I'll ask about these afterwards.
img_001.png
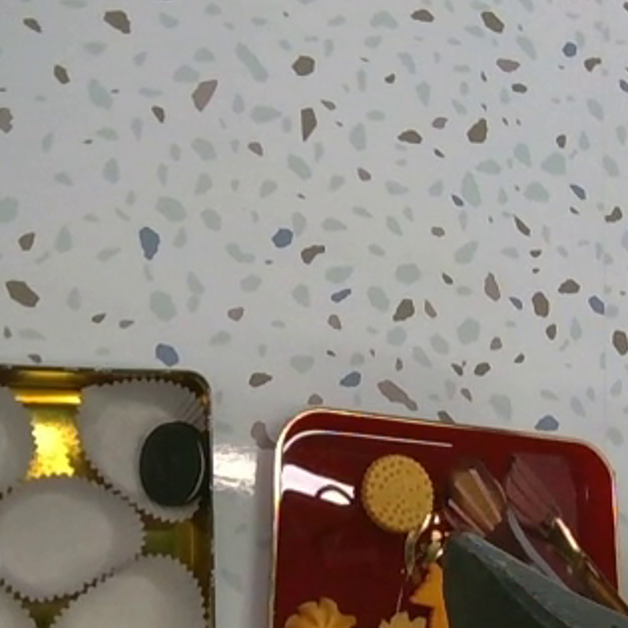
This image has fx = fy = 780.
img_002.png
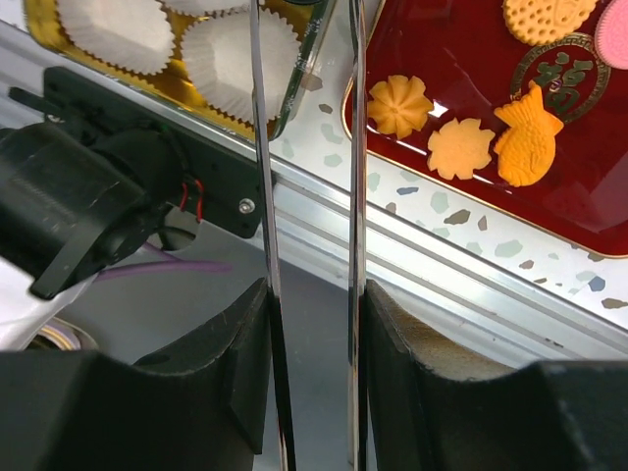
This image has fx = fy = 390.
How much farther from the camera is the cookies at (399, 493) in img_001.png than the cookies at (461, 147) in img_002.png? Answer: 22.5 cm
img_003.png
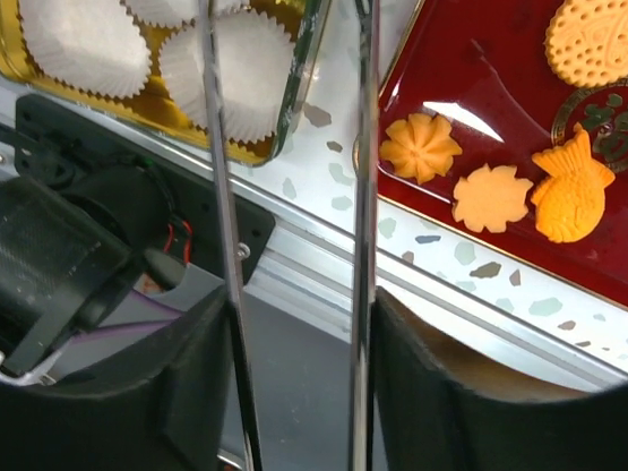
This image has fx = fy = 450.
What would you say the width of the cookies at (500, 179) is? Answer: ~3.9 cm
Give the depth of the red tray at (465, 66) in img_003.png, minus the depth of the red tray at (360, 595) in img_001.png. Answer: -23.7 cm
